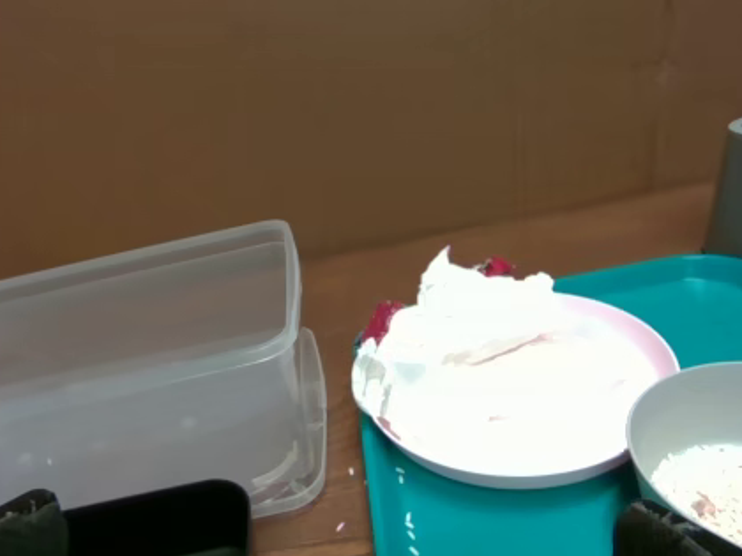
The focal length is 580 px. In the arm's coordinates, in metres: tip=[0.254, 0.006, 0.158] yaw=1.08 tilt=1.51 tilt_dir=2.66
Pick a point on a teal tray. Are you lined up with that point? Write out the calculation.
Teal tray: pixel (483, 551)
Going straight down, the gripper lands: below the image
Gap right in the image ≈ 0.039 m
Gap up in the image ≈ 0.117 m
Image right, in the arm's axes = (cos(yaw), sin(yaw)) = (cos(1.08), sin(1.08)) = (0.471, 0.882)
Image up, in the arm's axes = (-sin(yaw), cos(yaw)) = (-0.882, 0.471)
Move = gap right · image right + gap up · image up = 0.039 · (0.471, 0.882) + 0.117 · (-0.882, 0.471) = (-0.085, 0.090) m
New position = tip + move = (0.254, 0.006) + (-0.085, 0.090) = (0.169, 0.096) m
Distance to move = √((-0.085)² + 0.090²) = 0.124 m
Lined up (within 0.02 m)? 0.124 ≥ 0.02, so no
